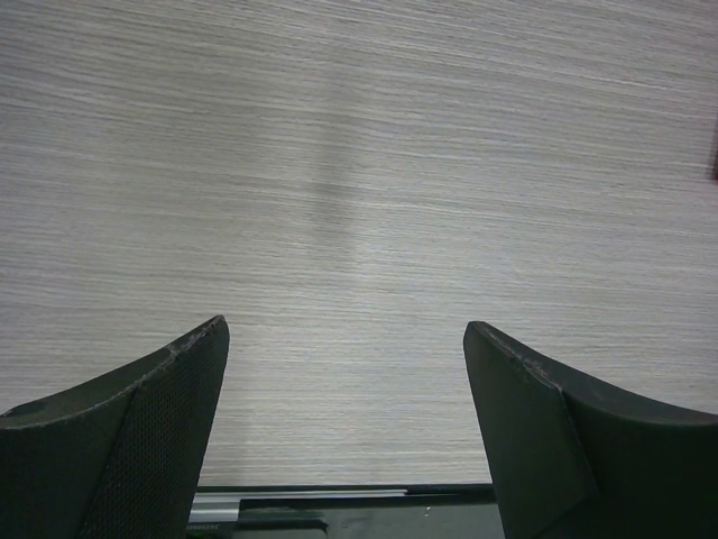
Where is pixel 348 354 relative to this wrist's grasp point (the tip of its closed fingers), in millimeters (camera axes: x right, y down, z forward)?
(-5, 43, 179)

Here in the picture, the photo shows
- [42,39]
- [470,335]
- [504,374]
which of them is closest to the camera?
[504,374]

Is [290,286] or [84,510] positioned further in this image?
[290,286]

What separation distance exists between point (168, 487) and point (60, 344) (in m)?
0.248

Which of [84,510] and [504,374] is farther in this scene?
[504,374]

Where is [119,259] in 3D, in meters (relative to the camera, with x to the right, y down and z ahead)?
(-0.158, -0.008, 0.287)

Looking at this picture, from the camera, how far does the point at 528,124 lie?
315 millimetres

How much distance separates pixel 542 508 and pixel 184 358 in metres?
0.088

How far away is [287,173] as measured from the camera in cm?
29.4

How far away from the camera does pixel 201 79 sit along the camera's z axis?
0.896ft

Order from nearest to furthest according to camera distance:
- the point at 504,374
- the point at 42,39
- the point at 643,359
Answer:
the point at 504,374
the point at 42,39
the point at 643,359

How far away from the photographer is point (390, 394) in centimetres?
34.1

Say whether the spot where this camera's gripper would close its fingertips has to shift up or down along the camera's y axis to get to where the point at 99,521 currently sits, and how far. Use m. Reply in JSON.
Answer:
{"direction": "down", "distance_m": 0.024}

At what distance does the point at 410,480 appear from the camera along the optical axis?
0.360 meters

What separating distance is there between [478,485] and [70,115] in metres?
0.407

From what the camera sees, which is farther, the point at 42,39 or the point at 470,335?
the point at 42,39

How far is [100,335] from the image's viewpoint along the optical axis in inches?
11.60

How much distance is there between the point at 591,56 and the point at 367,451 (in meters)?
0.339

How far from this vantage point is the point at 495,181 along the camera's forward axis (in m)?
0.320

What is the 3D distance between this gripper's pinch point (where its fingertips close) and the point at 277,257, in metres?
0.166

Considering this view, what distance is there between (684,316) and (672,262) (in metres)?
0.052

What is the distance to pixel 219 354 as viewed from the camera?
138 mm

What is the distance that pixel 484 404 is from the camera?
13.0 cm

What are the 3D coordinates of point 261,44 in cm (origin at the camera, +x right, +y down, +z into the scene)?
(-6.2, -14.3, 27.5)

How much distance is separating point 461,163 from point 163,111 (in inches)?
7.89

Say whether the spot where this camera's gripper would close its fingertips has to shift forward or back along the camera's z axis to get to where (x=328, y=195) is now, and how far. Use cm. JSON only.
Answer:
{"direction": "forward", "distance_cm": 15.2}

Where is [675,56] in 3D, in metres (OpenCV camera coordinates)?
(0.234, -0.159, 0.323)
